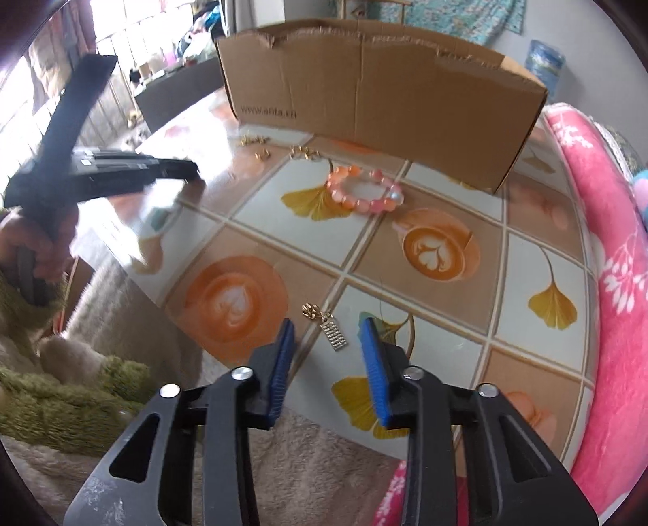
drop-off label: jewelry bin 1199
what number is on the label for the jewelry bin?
bin 1199
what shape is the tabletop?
round, like a circle
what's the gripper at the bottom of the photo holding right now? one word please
nothing
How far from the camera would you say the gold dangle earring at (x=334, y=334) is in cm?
13.1
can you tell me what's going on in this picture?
a gripper is reaching over a round table with a pink beaded bracelet, some small gold jewelry and a cardboard box on it, while someone on the left holds another black gripper-like device.
